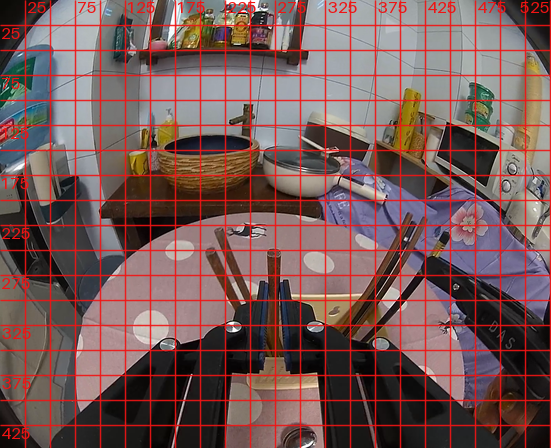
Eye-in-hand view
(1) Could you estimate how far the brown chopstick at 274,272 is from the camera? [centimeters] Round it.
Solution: 12 cm
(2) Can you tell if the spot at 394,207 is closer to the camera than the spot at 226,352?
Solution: no
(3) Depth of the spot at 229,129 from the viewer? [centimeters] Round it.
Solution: 92 cm
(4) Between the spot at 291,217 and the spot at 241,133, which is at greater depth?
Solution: the spot at 241,133
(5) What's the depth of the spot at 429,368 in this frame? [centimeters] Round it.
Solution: 25 cm
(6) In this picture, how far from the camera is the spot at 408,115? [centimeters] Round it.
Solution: 82 cm
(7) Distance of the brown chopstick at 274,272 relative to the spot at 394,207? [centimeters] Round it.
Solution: 72 cm
